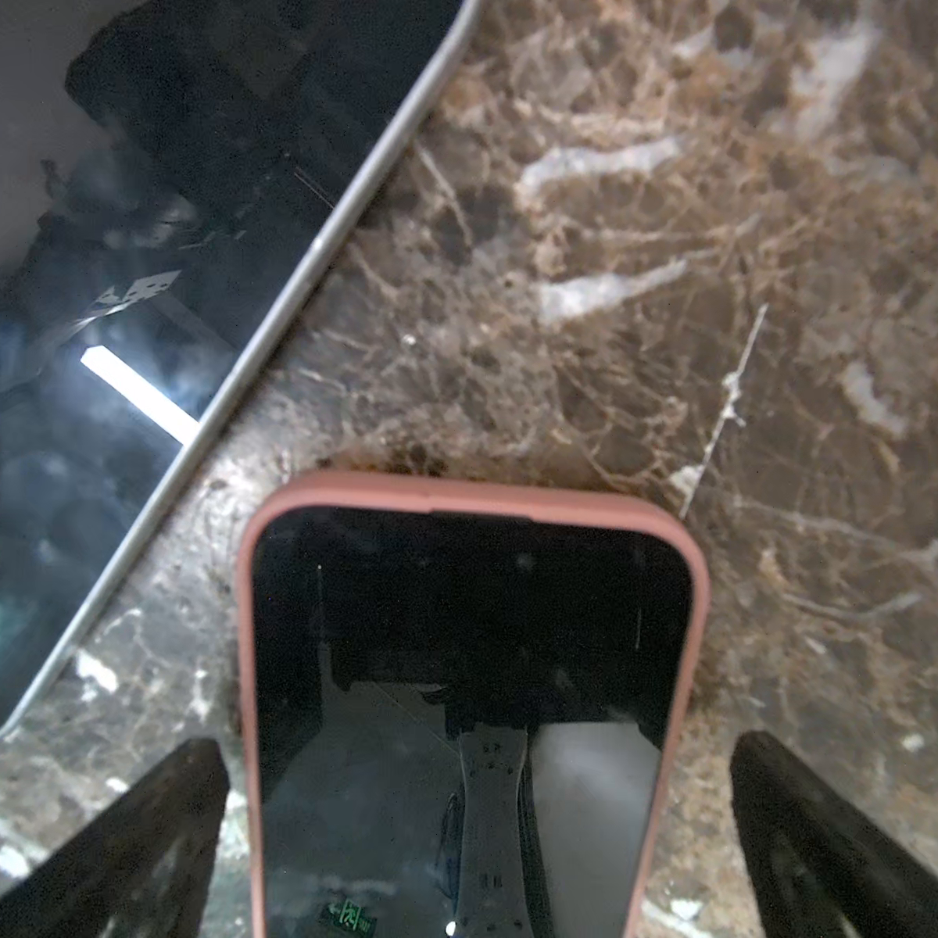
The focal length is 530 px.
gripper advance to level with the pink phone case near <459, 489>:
0.8cm
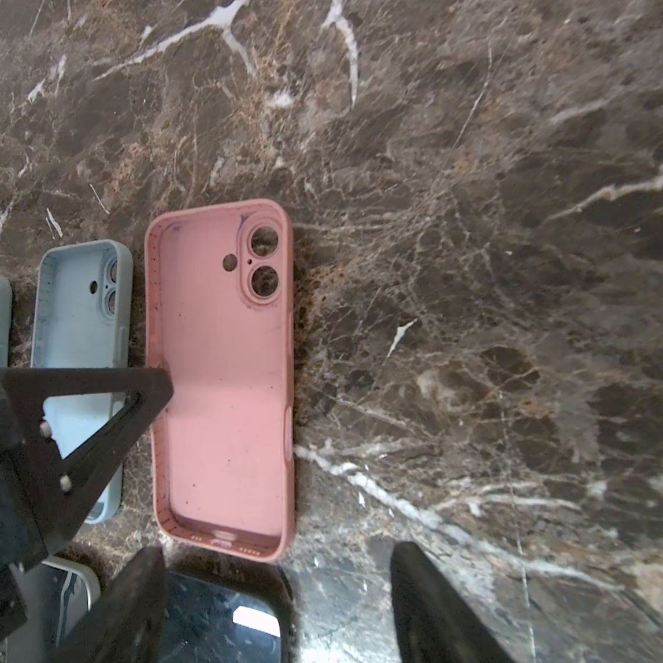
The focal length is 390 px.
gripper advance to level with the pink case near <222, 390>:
9.9cm
